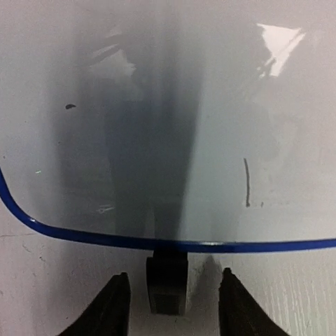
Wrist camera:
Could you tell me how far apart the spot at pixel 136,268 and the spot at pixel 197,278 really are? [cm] approx 3.0cm
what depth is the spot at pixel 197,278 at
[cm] The spot at pixel 197,278 sits about 10.4cm away.
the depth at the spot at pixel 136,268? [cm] Roughly 10.6cm from the viewpoint.
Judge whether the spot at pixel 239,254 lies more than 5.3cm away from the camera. Yes
